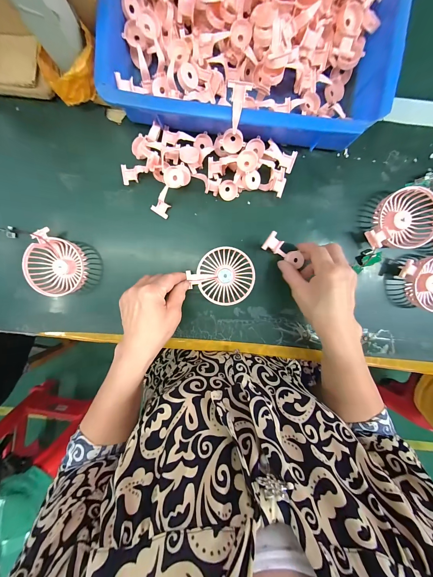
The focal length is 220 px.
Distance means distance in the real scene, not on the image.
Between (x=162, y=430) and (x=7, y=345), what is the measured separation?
0.727m

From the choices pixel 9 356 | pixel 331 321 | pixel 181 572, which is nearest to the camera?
pixel 181 572

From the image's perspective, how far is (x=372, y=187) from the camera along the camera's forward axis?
351 millimetres

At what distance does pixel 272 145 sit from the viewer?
32.8 cm

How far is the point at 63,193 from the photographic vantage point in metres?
0.355

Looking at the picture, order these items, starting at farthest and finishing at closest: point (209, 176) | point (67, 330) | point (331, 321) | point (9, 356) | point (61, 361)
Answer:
point (61, 361), point (9, 356), point (67, 330), point (209, 176), point (331, 321)

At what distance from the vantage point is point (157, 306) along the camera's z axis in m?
0.282

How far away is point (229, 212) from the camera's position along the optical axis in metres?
0.360

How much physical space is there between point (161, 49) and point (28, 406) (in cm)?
131.3

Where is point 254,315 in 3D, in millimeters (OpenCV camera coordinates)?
(65, 46, 380)

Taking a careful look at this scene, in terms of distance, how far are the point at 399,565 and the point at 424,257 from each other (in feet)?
1.261

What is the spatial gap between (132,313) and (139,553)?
208mm

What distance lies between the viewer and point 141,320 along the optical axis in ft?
0.905

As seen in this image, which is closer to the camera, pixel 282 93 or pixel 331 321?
pixel 331 321

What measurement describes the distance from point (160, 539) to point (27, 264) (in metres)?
0.377

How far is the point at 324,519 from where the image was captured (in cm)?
17.5

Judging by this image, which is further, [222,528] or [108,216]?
[108,216]

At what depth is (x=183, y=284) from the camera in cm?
33.9

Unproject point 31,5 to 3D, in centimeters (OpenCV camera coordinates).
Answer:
(-19.2, -29.4, 23.0)

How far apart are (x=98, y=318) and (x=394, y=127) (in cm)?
58.0

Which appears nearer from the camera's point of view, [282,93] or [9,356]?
[282,93]

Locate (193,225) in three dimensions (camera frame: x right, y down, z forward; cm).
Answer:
(-3.7, -10.3, 36.4)

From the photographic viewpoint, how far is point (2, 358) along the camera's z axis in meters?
0.666
